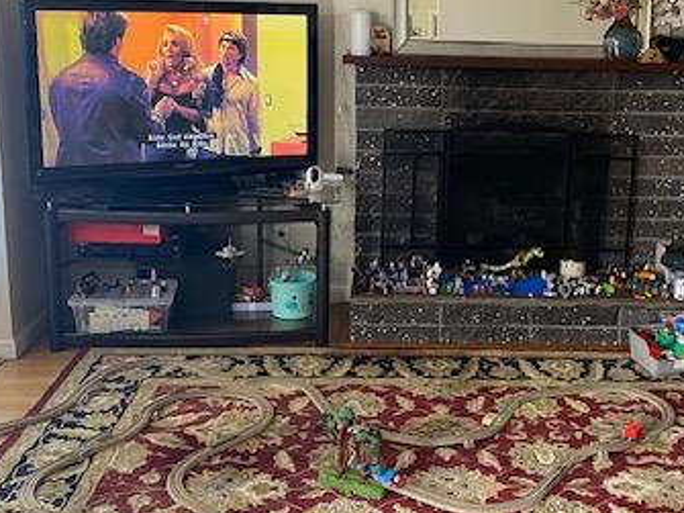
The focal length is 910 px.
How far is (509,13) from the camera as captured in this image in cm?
403

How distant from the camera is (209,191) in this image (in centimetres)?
406

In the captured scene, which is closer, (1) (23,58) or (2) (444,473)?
(2) (444,473)

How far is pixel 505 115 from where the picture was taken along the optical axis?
4.13m

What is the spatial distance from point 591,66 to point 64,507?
2.69 meters

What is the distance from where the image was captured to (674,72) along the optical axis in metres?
3.98

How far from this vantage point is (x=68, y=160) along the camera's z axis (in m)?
3.87

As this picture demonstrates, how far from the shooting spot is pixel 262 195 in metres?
4.05

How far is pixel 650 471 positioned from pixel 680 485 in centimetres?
11

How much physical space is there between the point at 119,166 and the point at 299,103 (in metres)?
0.80

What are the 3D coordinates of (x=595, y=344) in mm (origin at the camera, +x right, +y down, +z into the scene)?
(1110, 388, 3909)

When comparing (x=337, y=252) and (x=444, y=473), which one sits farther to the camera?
(x=337, y=252)

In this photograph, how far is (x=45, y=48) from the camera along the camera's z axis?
12.2 feet

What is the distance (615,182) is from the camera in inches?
164

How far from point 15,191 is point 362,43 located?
1.56 metres

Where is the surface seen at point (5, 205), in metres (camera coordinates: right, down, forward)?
(-1.31, -0.21, 3.79)

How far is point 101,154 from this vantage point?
3.89 m

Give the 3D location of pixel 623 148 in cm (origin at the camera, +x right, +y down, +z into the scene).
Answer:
(132, -51, 413)

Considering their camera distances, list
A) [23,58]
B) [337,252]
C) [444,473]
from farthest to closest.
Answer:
[337,252] > [23,58] > [444,473]

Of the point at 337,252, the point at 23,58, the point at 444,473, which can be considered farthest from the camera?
the point at 337,252

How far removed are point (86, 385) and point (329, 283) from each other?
111cm

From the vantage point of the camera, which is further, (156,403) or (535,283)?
(535,283)

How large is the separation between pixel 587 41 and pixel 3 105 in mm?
2495
